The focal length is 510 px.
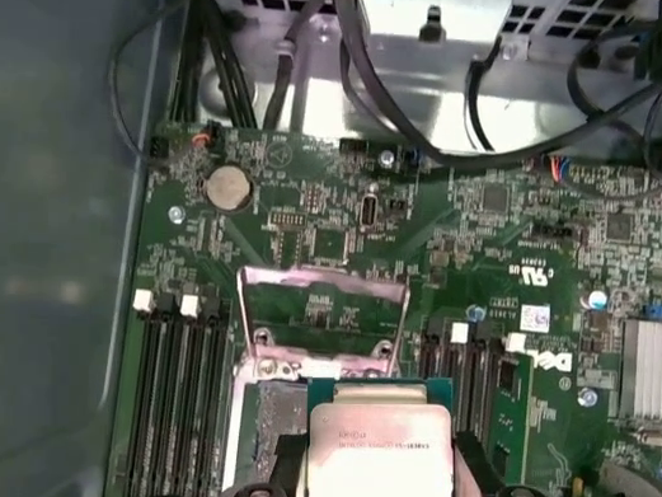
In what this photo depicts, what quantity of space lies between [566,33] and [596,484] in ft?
0.665

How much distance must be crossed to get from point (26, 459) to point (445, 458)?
0.459 ft

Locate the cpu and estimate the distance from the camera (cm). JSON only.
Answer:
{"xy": [379, 473], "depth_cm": 14.6}

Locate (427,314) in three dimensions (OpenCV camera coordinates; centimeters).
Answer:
(4.4, 3.0, 22.7)

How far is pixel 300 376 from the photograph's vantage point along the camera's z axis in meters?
0.223

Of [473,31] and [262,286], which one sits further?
[262,286]

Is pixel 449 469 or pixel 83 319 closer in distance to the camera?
pixel 449 469

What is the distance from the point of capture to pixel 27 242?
0.536 ft

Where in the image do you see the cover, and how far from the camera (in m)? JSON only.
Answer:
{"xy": [322, 273], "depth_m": 0.231}

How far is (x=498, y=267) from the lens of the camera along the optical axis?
228mm

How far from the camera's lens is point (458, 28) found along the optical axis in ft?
0.505

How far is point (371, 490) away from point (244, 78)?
20.2cm

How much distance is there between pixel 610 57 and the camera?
249mm

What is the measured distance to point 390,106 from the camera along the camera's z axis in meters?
0.187

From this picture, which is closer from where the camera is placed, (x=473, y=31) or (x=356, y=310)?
(x=473, y=31)

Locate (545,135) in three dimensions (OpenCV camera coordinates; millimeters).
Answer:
(106, -56, 245)

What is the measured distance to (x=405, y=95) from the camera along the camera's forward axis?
25.1 centimetres

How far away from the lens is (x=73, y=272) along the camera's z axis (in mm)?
190

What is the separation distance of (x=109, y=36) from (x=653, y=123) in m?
0.250
